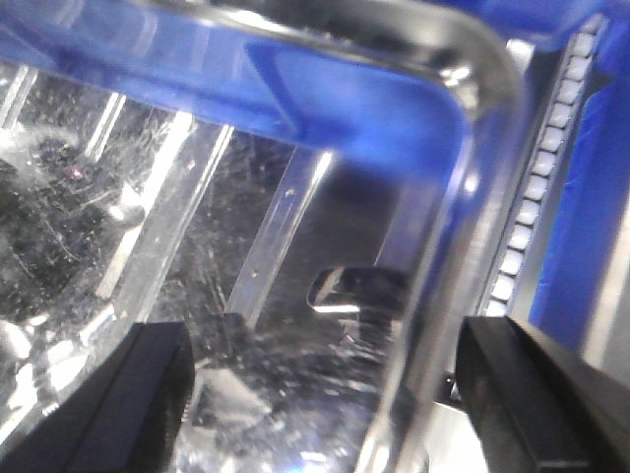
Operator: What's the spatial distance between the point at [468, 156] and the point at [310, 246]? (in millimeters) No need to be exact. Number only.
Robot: 78
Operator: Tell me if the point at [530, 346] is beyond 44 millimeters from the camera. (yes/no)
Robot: yes
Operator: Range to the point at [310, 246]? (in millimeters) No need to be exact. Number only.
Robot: 219
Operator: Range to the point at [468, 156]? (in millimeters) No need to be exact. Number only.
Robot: 182
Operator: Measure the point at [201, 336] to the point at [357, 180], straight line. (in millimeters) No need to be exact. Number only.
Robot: 98
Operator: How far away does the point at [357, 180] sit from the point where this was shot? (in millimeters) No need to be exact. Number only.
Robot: 220
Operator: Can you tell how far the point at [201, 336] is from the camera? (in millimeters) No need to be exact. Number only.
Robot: 216
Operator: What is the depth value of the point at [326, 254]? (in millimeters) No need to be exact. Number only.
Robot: 219
